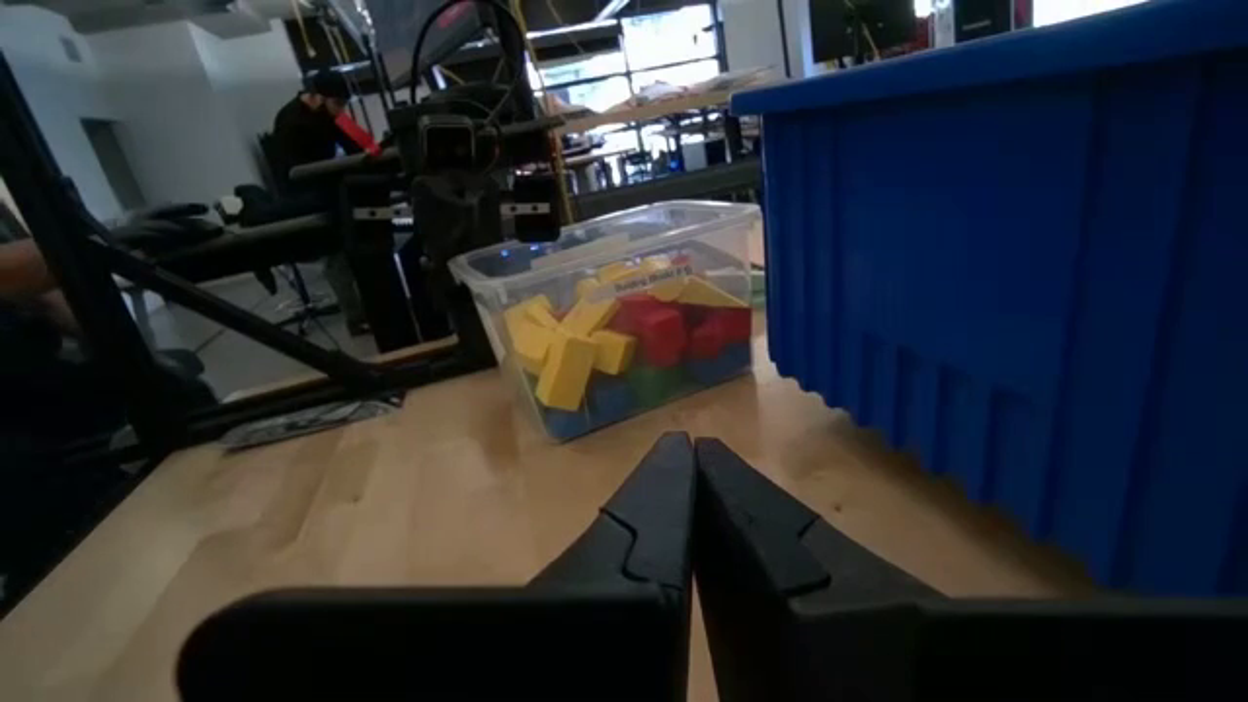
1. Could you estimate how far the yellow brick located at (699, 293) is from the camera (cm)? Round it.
57 centimetres
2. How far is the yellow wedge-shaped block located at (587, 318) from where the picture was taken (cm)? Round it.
53 centimetres
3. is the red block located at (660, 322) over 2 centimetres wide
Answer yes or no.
Yes
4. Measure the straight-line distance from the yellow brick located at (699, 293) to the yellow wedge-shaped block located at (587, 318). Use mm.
107 millimetres
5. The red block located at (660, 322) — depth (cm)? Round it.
56 centimetres
